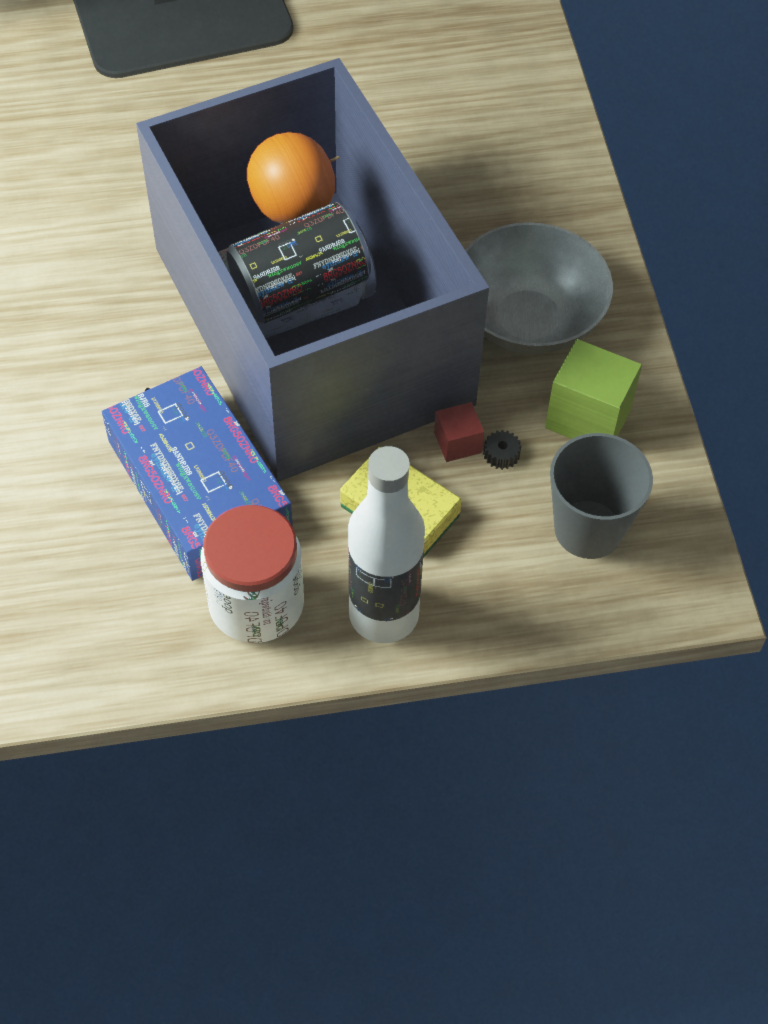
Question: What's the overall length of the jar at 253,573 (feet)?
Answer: 0.4 feet.

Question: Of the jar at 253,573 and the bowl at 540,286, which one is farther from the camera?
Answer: The bowl.

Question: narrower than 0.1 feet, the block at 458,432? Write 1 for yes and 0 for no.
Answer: 0

